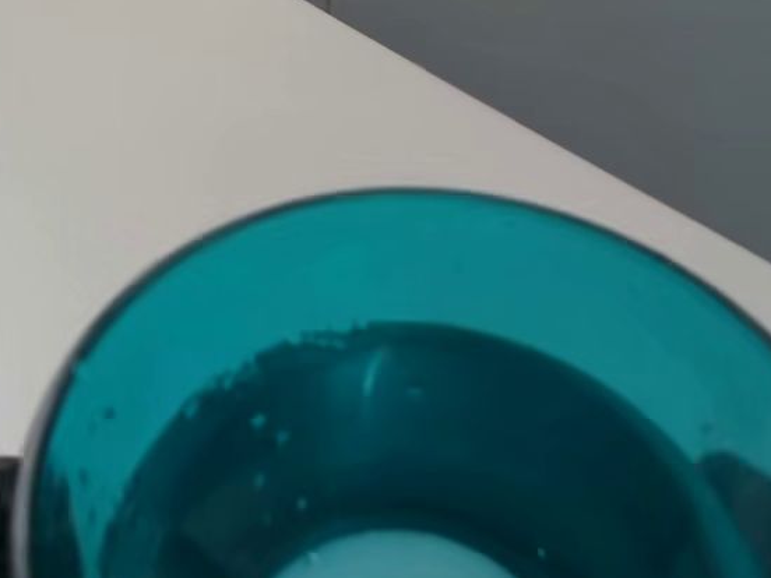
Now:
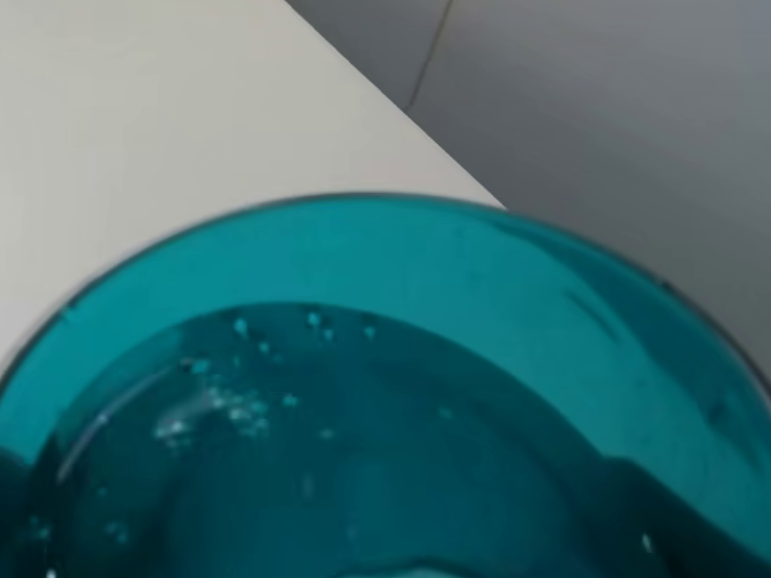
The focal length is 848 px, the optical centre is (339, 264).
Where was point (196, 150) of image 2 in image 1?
out of view
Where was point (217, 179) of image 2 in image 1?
out of view
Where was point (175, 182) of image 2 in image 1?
out of view
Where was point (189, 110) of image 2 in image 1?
out of view
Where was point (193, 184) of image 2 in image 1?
out of view
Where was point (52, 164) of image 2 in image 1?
out of view
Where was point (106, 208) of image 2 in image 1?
out of view
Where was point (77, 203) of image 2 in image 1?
out of view
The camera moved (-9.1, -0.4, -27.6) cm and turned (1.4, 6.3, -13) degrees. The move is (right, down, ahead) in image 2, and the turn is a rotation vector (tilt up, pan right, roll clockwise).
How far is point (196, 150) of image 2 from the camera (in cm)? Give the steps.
Match in image 1: out of view, so can't triangulate
Estimated depth ≈ 50.0 cm
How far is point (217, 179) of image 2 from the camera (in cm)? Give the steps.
Match in image 1: out of view, so can't triangulate
Estimated depth ≈ 48.5 cm
